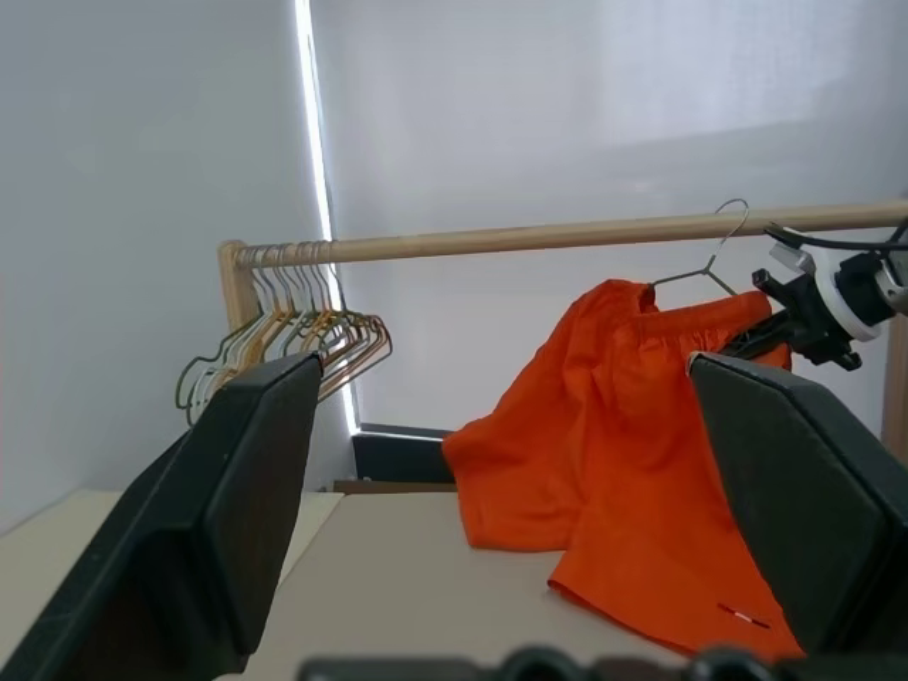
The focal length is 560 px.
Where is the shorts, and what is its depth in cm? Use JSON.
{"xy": [612, 406], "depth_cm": 60.1}
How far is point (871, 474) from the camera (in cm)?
6.5
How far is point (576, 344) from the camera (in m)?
0.626
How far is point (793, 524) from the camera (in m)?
0.075
